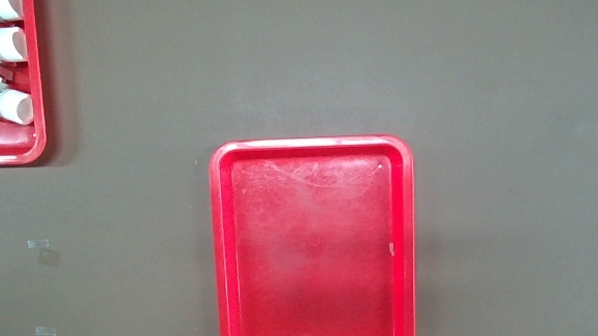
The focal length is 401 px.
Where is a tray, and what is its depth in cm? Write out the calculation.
Pixel: (319, 259)
Edge pixels: (215, 266), (414, 257)
Span in pixels = √((414 - 215)² + (266 - 257)²) = 199 px
Real span ≈ 26.8 cm
Distance = focal length · real span / span in pixels = 401 · 26.8 / 199 = 54.0 cm
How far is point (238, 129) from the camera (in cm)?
54.5
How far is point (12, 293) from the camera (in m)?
0.585
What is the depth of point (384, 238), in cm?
55.2
